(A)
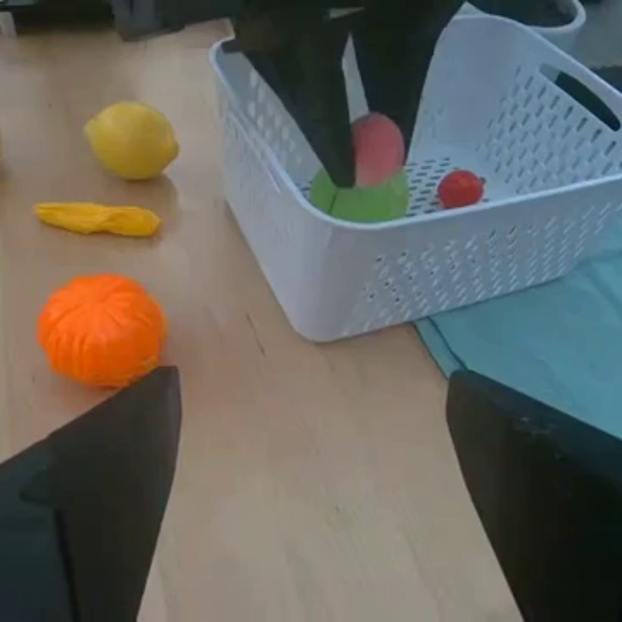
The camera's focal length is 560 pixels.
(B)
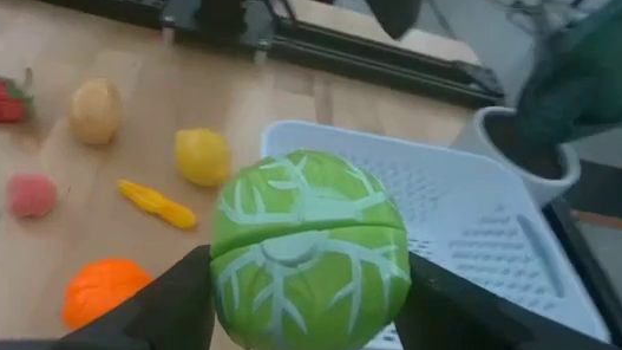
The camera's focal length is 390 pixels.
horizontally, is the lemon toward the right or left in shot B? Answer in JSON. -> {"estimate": "left"}
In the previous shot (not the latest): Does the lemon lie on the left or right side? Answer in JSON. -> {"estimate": "left"}
